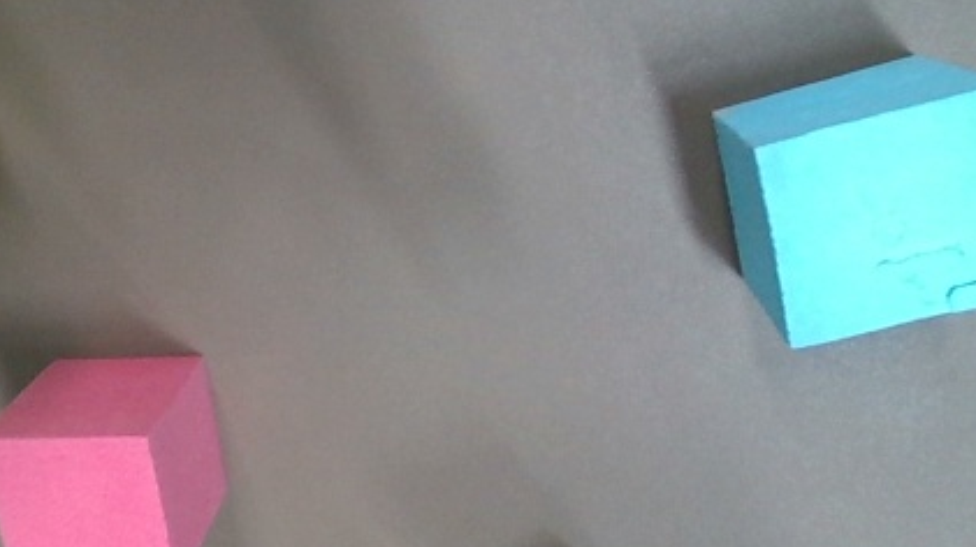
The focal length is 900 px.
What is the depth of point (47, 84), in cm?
29.8
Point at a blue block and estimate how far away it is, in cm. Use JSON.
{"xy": [872, 179], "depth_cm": 22.7}
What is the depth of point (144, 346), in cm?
33.1
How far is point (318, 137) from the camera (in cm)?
29.5
